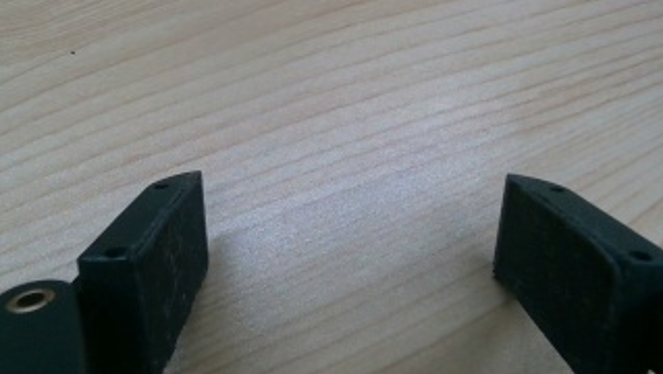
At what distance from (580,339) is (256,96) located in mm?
97

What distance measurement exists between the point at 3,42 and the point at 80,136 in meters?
0.049

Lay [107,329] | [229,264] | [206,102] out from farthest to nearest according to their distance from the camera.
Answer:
[206,102], [229,264], [107,329]

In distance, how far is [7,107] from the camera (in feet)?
0.404

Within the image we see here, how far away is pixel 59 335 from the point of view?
5.1 centimetres

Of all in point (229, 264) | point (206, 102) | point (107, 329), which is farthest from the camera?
point (206, 102)

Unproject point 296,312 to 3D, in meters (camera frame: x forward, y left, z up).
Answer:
(0.100, 0.008, -0.028)

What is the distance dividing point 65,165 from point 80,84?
0.092ft

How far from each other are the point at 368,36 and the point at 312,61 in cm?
2.1

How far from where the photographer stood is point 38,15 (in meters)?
0.141

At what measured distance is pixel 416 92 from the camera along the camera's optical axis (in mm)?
132

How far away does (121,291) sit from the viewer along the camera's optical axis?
0.059 metres

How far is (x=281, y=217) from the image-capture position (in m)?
0.111

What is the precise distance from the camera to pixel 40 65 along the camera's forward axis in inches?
5.16

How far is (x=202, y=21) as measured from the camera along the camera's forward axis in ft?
0.468

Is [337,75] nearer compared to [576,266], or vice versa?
[576,266]

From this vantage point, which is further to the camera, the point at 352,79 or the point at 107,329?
the point at 352,79

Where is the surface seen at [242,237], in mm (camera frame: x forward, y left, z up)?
(108, 22, -12)

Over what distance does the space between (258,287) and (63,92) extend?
0.273ft

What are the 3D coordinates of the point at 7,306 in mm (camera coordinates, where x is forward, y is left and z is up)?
(54, 41, -15)

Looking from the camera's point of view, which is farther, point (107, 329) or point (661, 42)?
point (661, 42)

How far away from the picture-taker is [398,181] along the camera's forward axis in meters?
0.118

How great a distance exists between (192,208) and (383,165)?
0.056 metres
